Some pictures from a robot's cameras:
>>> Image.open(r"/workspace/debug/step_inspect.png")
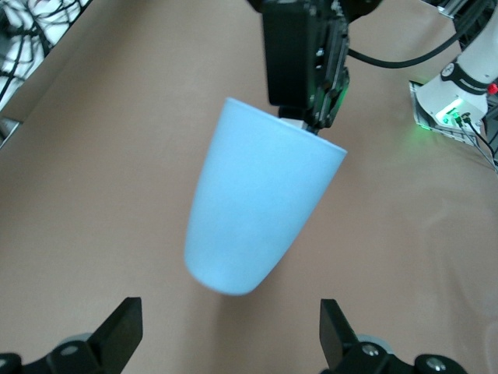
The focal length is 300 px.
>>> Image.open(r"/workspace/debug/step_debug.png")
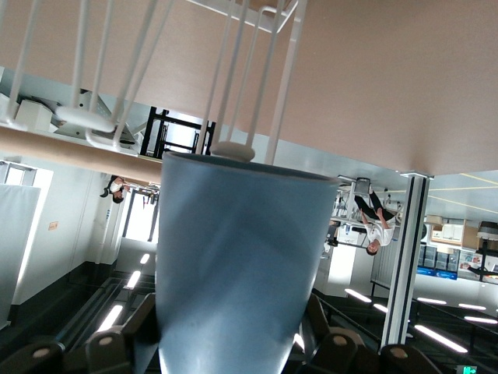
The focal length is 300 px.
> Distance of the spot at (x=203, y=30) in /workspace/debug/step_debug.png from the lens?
The depth is 307 mm.
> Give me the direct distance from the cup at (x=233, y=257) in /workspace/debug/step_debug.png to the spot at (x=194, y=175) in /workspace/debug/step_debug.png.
About 31 mm, straight-line.
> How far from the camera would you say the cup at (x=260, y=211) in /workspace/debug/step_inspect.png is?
Somewhere near 223 mm.
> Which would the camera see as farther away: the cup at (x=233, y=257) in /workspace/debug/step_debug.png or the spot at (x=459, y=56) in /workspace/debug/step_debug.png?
The spot at (x=459, y=56) in /workspace/debug/step_debug.png is deeper.
